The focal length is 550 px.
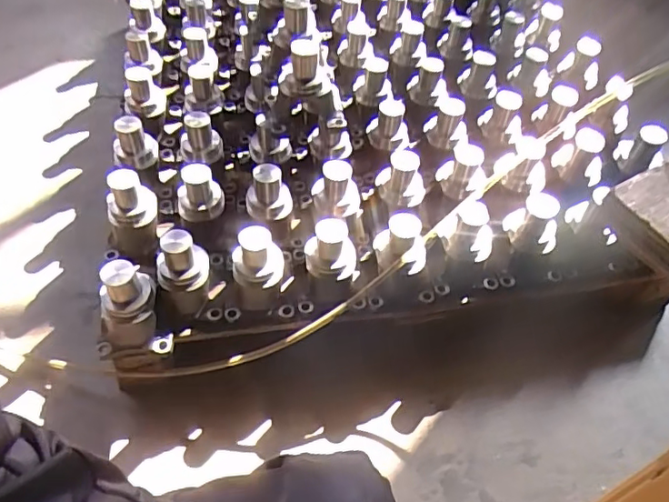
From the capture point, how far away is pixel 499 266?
0.937 m

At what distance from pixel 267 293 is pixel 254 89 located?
0.521 m

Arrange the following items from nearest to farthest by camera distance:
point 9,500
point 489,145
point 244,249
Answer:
point 9,500, point 244,249, point 489,145

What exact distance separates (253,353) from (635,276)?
2.190ft

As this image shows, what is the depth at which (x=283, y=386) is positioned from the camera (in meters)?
0.946

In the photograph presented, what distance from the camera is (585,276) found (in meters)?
0.946

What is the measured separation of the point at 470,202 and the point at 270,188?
33.8 cm

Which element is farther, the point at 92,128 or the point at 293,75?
the point at 92,128

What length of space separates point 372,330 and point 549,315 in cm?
32.7

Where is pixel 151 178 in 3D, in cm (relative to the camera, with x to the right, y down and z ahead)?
(-36.3, -14.3, 109.4)

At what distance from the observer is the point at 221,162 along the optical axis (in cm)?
111.0

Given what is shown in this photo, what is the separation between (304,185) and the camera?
1094mm

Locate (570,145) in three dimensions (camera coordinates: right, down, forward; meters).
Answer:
(0.430, -0.193, 1.015)

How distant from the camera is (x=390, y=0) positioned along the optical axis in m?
1.350

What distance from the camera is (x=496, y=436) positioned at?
0.922 meters

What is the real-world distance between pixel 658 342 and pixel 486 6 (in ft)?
2.521

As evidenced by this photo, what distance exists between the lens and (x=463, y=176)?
97.1cm

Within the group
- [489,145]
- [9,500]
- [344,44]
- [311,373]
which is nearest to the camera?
[9,500]

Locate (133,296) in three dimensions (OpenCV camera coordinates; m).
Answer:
(-0.300, 0.067, 0.823)

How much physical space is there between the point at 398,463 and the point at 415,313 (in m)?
0.243

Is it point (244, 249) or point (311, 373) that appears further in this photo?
point (311, 373)

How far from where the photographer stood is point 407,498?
2.819 ft
